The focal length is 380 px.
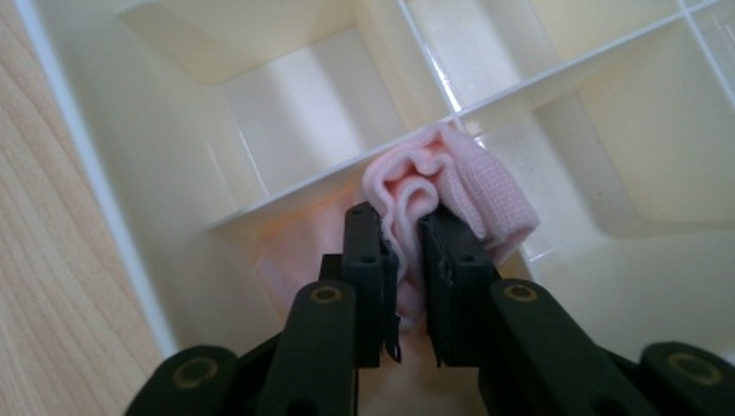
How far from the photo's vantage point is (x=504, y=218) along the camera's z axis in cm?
8.3

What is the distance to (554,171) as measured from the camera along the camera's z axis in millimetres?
137

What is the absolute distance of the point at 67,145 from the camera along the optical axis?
13.7 centimetres

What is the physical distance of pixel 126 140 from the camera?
0.070m

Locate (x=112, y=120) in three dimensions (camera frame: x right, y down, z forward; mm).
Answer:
(-46, -16, 68)

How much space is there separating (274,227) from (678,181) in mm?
129

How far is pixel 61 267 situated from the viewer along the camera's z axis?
13.4cm

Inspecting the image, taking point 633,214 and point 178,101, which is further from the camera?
point 633,214

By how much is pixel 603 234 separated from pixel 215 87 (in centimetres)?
14.8

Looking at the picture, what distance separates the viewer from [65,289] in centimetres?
13.4

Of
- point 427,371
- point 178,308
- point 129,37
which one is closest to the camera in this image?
point 178,308

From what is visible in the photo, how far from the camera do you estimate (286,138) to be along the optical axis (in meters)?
0.135

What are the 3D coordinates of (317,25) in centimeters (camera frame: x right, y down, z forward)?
(-1.7, -6.2, 12.8)

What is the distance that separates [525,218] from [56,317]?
0.158 m

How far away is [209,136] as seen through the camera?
0.408 feet

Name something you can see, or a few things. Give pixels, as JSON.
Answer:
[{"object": "bunched pink cloth", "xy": [451, 185]}]

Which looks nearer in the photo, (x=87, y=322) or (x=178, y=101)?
(x=178, y=101)

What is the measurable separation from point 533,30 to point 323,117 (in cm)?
8.5
